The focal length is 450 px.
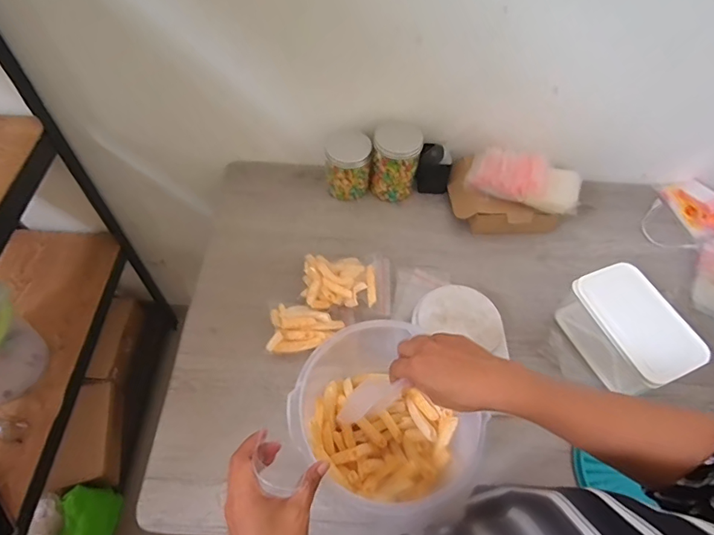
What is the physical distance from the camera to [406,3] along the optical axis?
732mm

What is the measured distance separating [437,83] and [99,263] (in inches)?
36.09

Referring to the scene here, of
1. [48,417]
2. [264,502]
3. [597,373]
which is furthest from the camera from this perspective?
[48,417]

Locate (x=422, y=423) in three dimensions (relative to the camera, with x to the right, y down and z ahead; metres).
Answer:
(0.086, 0.205, 0.586)

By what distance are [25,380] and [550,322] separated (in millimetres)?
1071

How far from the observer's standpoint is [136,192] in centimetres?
104.8

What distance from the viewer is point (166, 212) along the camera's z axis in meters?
1.110

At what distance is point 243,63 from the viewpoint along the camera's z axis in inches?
31.77

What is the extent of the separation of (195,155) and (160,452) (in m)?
0.591

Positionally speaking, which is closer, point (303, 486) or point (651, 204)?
point (303, 486)

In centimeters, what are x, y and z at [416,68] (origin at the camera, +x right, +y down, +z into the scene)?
(10.1, -34.0, 79.3)

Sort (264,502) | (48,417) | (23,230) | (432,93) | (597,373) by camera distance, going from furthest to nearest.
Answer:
(23,230) > (48,417) > (432,93) > (597,373) > (264,502)

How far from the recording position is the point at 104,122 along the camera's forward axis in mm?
879

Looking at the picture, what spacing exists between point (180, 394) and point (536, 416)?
0.514 meters

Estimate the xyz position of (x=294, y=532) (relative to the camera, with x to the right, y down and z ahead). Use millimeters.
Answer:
(-56, 238, 393)

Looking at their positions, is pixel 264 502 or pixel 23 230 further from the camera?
pixel 23 230

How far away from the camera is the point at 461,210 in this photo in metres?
0.873

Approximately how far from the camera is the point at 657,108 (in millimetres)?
833

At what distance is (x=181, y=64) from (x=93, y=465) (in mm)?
948

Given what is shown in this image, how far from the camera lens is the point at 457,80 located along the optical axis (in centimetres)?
79.9

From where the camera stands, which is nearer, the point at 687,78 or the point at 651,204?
the point at 687,78

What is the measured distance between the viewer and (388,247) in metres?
0.852

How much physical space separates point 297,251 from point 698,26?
2.269 feet
